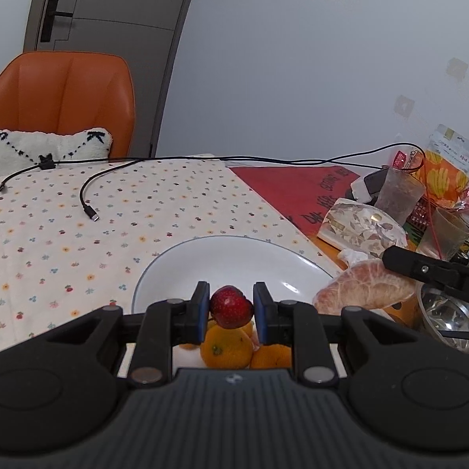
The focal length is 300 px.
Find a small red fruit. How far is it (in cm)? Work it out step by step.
Location: (231, 306)
Endpoints: (214, 320), (245, 297)
Apparent size = sqrt((245 - 214)**2 + (320 - 297)**2) = 39 px
Actual size ~ 1.8 cm
Depth = focal length * actual size / apparent size = 300 * 1.8 / 39 = 13.8 cm
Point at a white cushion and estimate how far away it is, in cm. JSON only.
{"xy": [30, 153], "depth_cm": 58.4}
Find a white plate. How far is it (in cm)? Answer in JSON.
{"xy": [219, 259], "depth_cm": 28.7}
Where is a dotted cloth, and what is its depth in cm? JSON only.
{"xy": [18, 232], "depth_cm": 26.5}
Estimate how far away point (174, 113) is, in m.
1.580
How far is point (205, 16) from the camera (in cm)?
125.6
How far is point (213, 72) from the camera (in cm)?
127.7
